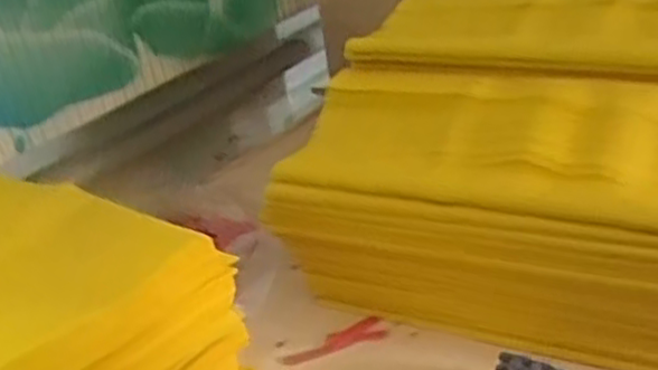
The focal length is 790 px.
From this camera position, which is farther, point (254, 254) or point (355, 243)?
point (254, 254)

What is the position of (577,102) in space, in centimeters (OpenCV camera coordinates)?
(17.1, -5.7, 53.4)

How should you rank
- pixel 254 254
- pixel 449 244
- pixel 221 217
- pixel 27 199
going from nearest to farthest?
pixel 449 244, pixel 27 199, pixel 254 254, pixel 221 217

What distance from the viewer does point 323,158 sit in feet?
1.97

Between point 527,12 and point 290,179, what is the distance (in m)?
0.23

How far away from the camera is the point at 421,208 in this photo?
52.8 cm

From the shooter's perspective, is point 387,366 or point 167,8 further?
point 167,8

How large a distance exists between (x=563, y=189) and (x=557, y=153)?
28 millimetres

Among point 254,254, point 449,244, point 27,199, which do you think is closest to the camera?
point 449,244

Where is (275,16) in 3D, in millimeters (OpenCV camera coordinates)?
(-65, -212, 1031)

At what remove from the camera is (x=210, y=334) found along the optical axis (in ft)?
1.68

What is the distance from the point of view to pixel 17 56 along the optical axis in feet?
2.40

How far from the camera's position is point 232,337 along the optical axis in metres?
0.54

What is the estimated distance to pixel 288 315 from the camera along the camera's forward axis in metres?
0.67

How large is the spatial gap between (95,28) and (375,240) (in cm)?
38.0

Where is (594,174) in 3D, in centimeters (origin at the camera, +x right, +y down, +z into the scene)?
(16.5, -0.7, 47.9)

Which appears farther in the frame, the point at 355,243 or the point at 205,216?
the point at 205,216

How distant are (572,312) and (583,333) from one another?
0.073ft

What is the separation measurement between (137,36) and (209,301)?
1.341 ft

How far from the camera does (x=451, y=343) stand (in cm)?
58.3

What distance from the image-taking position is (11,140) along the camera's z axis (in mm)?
723

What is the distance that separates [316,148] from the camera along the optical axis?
613 millimetres

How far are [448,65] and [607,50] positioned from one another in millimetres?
122
